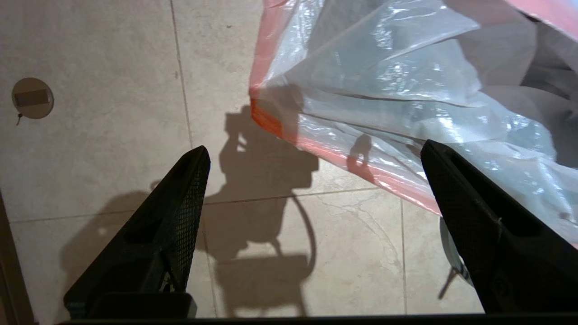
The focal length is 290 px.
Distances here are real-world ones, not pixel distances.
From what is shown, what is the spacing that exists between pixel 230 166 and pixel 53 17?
32.1 cm

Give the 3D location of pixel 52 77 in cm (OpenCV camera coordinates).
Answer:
(-34.2, -13.0, 42.5)

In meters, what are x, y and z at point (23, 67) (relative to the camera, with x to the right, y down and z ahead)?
(-0.381, -0.144, 0.424)

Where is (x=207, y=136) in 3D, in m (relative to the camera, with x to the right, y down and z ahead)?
(-0.120, -0.046, 0.436)

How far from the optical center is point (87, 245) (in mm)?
470

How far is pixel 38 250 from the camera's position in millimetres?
475

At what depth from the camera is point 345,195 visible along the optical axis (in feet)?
1.470

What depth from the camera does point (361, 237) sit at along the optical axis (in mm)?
457

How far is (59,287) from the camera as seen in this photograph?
484mm

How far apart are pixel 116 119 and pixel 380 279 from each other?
1.559ft

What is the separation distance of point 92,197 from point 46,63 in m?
0.205

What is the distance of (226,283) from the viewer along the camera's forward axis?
0.474 meters

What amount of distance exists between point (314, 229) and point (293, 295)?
4.62 inches

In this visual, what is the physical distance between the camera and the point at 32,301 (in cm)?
48.9

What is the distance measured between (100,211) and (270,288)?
29.3 cm

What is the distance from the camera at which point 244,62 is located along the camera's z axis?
41.7 centimetres

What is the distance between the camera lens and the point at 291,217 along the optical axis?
1.488 feet

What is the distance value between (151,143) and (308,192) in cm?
24.7
